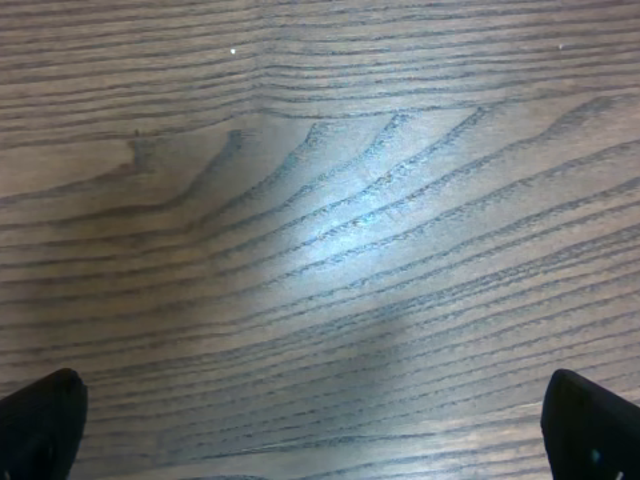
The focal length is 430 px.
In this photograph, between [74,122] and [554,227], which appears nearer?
[74,122]

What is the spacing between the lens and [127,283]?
0.513 ft

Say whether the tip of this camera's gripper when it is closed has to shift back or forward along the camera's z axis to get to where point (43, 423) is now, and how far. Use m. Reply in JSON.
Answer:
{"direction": "back", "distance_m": 0.018}

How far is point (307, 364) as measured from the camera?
16.5cm

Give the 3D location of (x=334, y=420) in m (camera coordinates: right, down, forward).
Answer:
(0.005, 0.070, 0.167)

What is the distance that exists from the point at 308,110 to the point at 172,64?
52 millimetres

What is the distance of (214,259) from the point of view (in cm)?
16.0

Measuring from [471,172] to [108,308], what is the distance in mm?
146

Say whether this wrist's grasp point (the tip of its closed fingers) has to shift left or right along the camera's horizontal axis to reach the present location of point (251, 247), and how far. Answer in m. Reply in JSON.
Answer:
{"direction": "left", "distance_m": 0.022}

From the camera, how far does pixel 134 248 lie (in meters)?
0.156

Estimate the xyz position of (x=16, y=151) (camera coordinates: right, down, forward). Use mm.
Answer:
(-109, -32, 151)

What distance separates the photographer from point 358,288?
0.166 metres

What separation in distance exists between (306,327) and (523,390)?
9.1 cm

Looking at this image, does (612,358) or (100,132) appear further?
(612,358)

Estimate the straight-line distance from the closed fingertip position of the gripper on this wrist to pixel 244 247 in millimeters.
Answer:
77

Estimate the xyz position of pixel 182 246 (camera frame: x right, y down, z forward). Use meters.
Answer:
(-0.051, 0.002, 0.158)

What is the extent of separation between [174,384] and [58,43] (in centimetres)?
13.1

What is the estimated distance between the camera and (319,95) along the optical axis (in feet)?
0.531

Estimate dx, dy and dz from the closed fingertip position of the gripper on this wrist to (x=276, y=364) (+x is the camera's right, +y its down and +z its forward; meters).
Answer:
(-0.013, 0.013, 0.068)

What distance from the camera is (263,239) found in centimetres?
16.1

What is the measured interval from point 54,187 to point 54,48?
0.050 m

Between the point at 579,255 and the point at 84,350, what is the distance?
7.64 inches

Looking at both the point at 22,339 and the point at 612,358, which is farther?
the point at 612,358

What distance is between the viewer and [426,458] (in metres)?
0.171

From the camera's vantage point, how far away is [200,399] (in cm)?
16.1
